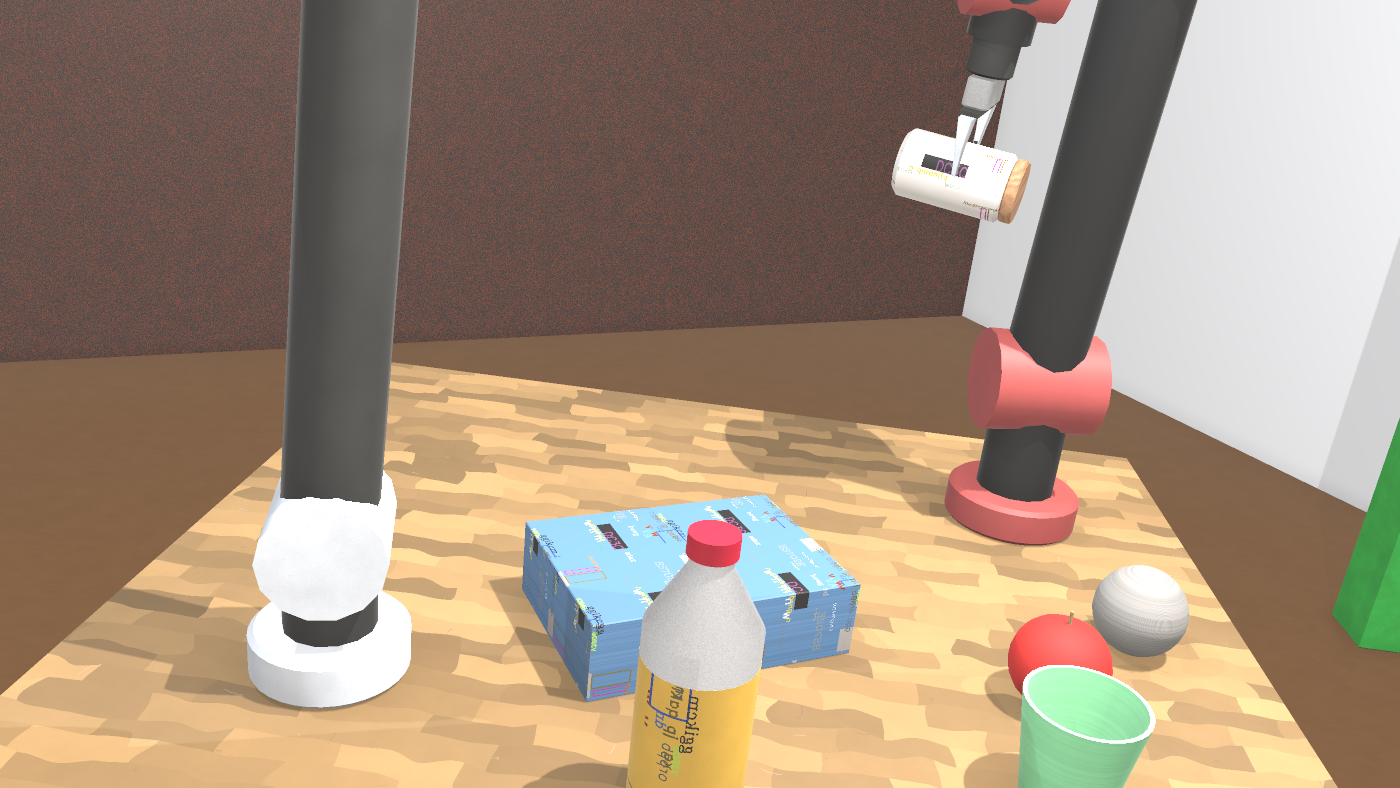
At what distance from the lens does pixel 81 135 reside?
3417mm

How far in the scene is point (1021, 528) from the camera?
1063 millimetres

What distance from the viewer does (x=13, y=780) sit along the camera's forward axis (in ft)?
2.158

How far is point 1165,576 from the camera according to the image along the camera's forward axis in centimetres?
89.0

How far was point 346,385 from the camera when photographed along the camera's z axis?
69.0cm

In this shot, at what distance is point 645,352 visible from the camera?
426.7 cm

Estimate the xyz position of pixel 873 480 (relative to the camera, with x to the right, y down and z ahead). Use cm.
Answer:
(18.0, 9.0, 117.8)

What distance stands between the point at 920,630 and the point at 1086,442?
315.8 cm

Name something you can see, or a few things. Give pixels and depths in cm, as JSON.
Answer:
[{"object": "box", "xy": [639, 555], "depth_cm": 85.5}, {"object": "ball", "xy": [1140, 611], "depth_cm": 87.2}]

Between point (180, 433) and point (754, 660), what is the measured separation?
117.21 inches

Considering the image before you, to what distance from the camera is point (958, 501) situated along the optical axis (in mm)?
1097

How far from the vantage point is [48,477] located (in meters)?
2.881

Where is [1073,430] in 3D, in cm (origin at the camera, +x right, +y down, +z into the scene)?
(34.9, 3.4, 106.2)

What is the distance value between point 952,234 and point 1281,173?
151.3 centimetres

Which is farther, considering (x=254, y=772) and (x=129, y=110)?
(x=129, y=110)

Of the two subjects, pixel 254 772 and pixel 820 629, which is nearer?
pixel 254 772

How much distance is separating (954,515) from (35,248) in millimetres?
3333

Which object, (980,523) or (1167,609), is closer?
(1167,609)
